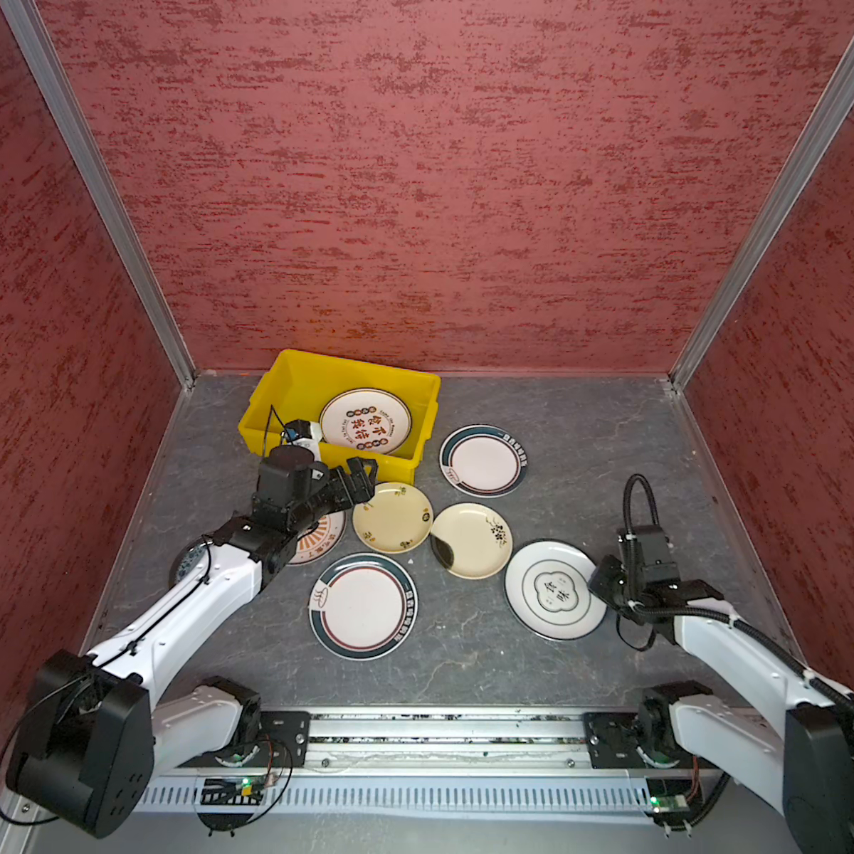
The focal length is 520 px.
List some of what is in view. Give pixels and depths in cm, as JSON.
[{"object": "white plate red characters", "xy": [365, 420], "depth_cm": 113.0}, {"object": "aluminium front rail", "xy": [344, 741], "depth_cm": 76.3}]
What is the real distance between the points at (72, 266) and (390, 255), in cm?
55.4
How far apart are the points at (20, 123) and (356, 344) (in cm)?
68.8
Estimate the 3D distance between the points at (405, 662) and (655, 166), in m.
0.94
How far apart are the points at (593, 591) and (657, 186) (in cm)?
72.0
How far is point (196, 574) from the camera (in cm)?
53.8
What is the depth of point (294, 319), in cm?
115.9
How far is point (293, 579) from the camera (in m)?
0.92
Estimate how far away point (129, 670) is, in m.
0.43
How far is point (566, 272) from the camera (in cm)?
106.6
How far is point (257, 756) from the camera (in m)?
0.73
